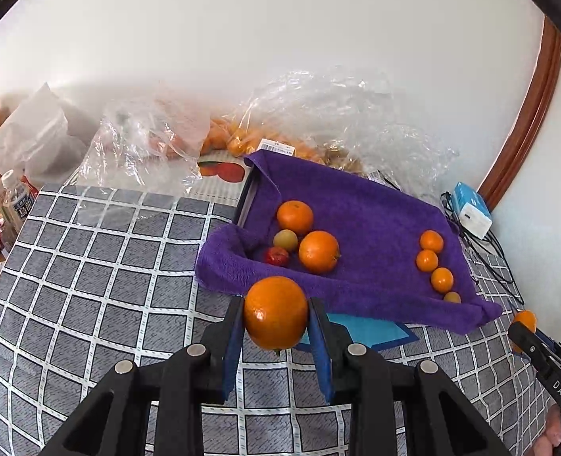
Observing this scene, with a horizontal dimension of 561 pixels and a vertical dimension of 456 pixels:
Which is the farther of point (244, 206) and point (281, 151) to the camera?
point (281, 151)

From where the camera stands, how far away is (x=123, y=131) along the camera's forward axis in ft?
0.871

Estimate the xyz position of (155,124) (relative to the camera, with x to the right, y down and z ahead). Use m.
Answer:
(-0.173, -0.148, 0.287)

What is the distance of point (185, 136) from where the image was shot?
299 millimetres

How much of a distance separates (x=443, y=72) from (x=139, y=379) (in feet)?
2.061

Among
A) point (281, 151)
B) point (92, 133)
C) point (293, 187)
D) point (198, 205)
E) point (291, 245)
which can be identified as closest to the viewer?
point (291, 245)

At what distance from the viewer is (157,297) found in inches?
7.46

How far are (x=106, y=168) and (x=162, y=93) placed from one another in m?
0.232

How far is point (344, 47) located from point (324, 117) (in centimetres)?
15.2

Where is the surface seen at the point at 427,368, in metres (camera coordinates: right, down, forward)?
(0.050, 0.046, 0.061)

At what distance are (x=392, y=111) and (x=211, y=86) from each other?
1.145ft

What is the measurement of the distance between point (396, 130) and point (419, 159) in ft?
0.258

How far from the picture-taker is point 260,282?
0.112 metres

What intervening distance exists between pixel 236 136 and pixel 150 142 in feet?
0.473

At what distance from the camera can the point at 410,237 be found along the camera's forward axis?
339 mm

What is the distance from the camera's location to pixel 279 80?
350 mm

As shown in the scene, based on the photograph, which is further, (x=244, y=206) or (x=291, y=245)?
(x=244, y=206)

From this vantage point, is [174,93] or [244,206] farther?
[174,93]

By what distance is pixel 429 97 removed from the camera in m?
0.399

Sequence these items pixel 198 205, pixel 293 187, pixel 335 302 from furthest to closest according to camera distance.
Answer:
pixel 293 187 > pixel 198 205 > pixel 335 302

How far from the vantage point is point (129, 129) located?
0.888ft

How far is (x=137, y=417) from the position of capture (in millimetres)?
46

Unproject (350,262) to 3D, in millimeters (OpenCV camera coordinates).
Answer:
(81, 39, 272)
